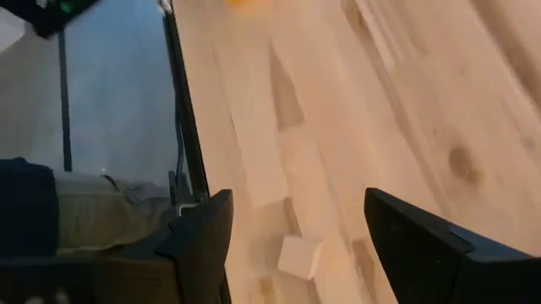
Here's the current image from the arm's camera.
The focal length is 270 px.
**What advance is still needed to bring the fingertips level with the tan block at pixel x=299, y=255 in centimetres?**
11.9 cm.

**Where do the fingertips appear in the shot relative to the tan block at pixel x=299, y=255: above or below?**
Above.

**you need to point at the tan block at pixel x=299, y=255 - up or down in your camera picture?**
Down.

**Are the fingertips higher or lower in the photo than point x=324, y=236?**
Higher.

